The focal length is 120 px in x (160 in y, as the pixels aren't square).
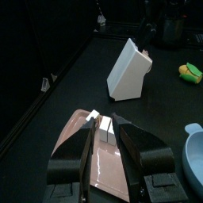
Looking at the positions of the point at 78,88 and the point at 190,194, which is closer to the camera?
the point at 190,194

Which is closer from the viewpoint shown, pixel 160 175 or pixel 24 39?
pixel 160 175

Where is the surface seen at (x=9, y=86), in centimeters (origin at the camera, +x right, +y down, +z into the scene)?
(-26.8, -3.4, 35.8)

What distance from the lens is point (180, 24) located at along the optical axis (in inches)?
25.17

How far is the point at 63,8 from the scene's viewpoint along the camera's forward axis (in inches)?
20.51

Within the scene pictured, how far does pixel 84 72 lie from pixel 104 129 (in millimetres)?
297

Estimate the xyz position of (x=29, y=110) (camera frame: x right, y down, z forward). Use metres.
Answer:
(-0.250, 0.021, 0.424)

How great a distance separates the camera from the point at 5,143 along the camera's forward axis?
14.01 inches

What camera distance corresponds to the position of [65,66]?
0.572 meters

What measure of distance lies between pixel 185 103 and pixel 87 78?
1.268 feet

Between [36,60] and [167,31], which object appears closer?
[36,60]

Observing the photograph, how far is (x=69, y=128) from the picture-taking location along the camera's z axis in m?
0.387

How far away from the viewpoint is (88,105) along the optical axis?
456 millimetres

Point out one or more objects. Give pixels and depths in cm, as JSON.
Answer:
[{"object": "salmon board", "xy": [99, 159], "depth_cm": 33.9}]

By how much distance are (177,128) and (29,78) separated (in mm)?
499

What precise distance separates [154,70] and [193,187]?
1.307 ft

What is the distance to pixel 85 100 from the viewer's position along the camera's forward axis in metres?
0.472

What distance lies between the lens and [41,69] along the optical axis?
458mm
